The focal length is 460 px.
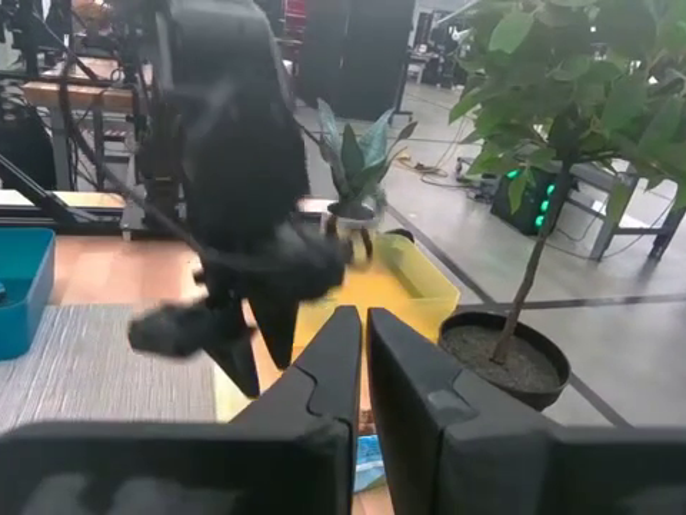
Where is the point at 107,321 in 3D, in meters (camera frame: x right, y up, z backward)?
(-0.279, -0.075, -0.525)

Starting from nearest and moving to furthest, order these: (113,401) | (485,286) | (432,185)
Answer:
(113,401), (485,286), (432,185)

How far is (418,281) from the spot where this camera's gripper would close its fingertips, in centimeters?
58.5

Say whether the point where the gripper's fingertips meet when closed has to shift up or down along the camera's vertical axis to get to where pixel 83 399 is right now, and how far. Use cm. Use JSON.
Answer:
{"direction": "down", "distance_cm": 11.7}

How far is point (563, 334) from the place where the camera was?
2.365 metres

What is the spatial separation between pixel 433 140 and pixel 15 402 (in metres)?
5.337

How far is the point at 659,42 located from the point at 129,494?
33.5 centimetres

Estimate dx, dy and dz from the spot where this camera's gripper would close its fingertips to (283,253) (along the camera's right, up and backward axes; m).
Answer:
(-0.043, 0.020, -0.188)

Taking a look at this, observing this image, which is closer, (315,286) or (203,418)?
(315,286)

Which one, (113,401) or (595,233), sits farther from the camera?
(595,233)

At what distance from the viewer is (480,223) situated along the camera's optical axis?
3.634 meters

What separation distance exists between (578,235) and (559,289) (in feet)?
3.552

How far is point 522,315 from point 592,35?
2383mm

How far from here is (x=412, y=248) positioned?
706mm

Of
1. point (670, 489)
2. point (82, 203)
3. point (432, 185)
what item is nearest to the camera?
point (670, 489)

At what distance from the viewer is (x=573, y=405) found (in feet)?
6.172

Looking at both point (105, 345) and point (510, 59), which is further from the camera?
point (105, 345)

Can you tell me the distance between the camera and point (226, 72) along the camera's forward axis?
26.5cm

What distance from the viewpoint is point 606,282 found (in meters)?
3.014

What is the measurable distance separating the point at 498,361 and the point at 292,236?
0.248 meters

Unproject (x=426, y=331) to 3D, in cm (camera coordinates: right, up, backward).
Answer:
(10.6, -9.4, -59.6)

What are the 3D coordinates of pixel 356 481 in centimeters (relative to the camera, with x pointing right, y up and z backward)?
(1.1, -18.5, -38.1)

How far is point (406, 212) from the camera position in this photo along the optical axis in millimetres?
3633

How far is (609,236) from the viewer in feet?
11.019

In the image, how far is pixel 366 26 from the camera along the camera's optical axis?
4681 millimetres

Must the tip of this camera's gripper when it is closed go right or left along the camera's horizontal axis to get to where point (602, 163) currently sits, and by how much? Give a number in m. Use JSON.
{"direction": "right", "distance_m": 0.184}

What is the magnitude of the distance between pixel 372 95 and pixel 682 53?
4.996 meters
